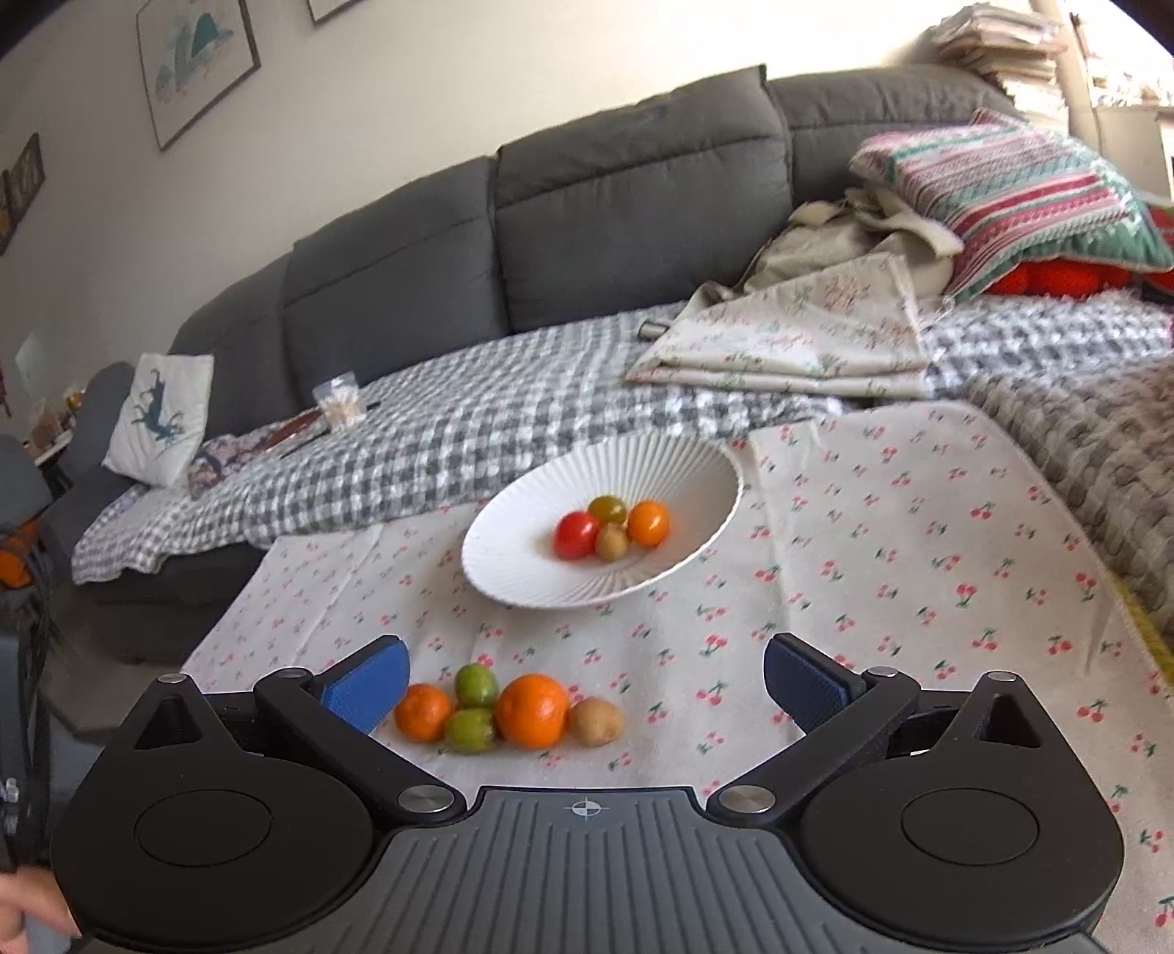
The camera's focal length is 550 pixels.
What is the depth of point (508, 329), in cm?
106.1
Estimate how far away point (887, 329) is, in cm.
48.0
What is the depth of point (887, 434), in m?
0.402
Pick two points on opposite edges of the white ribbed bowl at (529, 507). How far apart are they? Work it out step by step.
True size ~ 21.5 cm
Opposite edges: (474, 586), (736, 455)
Size in the image = sqrt((736 - 474)**2 + (586 - 455)**2) = 293 px
